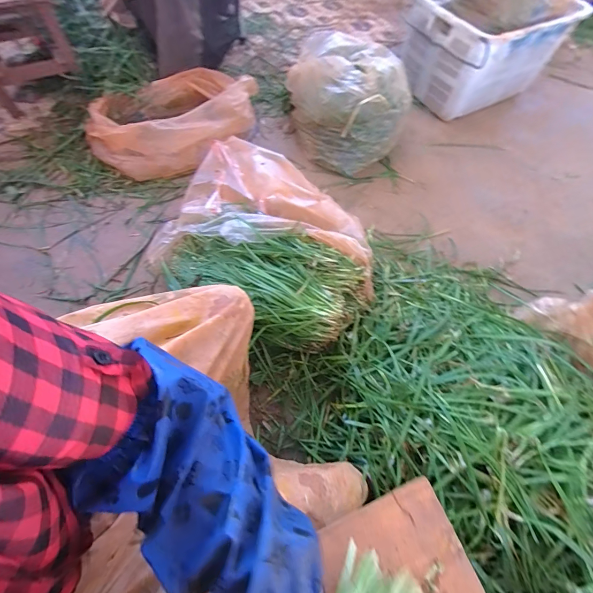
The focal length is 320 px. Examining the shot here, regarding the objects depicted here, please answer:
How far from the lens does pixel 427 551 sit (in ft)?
1.301

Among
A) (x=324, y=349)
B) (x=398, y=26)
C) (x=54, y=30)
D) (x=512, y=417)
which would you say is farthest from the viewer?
(x=398, y=26)

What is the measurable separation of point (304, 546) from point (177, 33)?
4.998 feet

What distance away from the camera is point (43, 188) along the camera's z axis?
107.9 centimetres

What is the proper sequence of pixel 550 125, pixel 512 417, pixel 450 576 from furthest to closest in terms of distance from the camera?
pixel 550 125 > pixel 512 417 > pixel 450 576

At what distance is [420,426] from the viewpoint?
649 mm

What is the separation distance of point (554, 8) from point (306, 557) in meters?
1.772

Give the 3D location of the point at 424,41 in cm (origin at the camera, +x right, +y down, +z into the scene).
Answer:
(49.8, -99.1, 123.2)

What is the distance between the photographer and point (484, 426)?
0.599m

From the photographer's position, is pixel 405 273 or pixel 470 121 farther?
pixel 470 121

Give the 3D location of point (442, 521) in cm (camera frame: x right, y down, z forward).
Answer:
(19.2, 29.7, 41.8)

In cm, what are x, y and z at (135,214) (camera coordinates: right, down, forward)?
(-54.9, -27.9, 108.3)

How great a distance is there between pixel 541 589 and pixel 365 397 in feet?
1.353

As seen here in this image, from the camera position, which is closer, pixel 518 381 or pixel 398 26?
pixel 518 381

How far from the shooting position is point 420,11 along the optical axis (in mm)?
1186

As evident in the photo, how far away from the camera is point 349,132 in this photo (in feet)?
3.664

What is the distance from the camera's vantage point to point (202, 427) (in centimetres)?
23.5

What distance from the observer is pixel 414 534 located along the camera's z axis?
0.403 metres

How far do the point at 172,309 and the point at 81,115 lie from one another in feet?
3.729

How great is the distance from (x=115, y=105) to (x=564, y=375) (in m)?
1.594

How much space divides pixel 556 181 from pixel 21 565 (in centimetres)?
169.8

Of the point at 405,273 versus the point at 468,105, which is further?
the point at 468,105

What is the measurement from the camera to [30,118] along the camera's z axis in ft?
3.804
